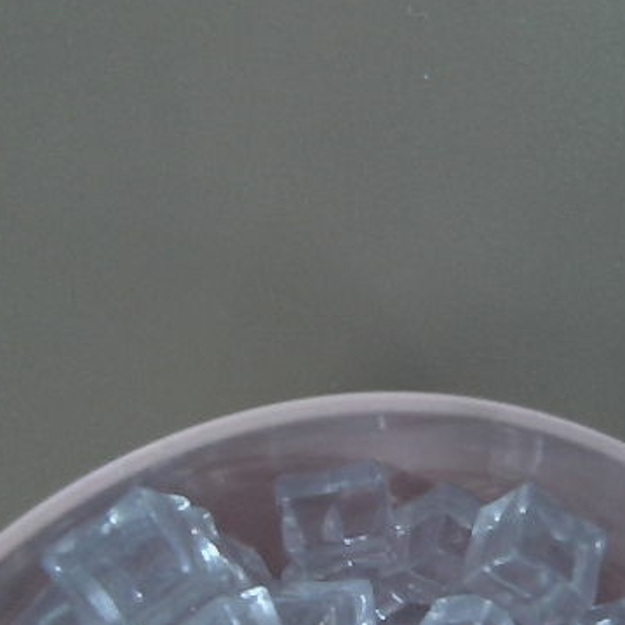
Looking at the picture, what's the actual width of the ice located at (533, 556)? I'd estimate 0.032 metres.
